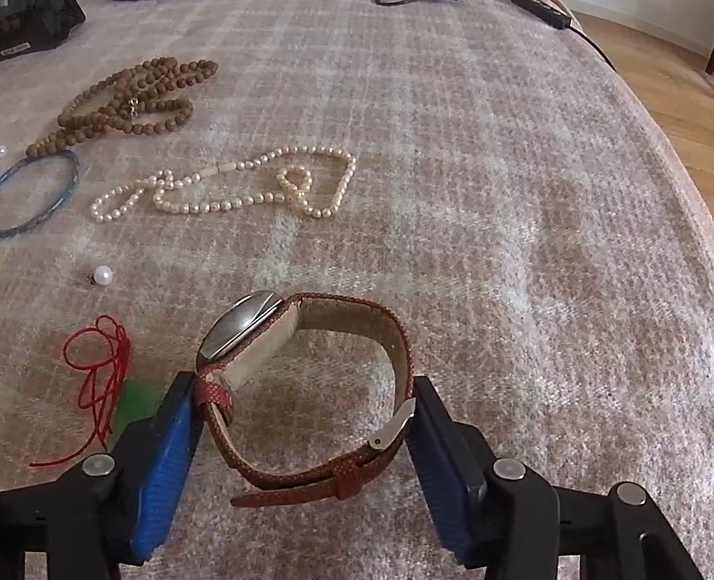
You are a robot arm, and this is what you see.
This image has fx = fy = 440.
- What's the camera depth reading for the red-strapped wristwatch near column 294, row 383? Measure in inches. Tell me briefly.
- I'd estimate 5.7 inches.
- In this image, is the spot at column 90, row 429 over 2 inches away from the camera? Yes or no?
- Yes
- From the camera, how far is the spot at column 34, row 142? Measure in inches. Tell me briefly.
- Approximately 8.8 inches.
